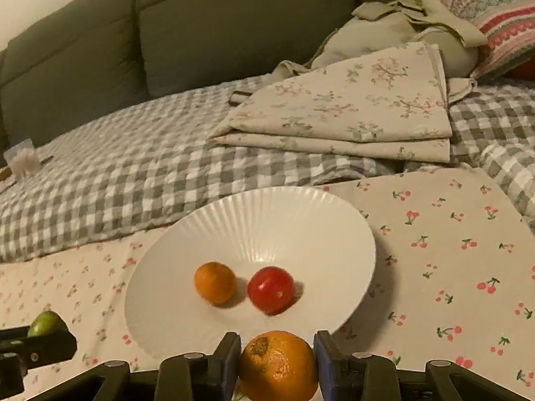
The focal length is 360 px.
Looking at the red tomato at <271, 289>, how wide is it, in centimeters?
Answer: 3.6 cm or so.
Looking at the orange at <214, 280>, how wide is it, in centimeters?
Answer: 3.7 cm or so.
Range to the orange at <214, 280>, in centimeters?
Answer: Somewhere near 29.7 cm.
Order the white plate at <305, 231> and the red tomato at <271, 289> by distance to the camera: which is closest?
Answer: The red tomato is nearer the lens.
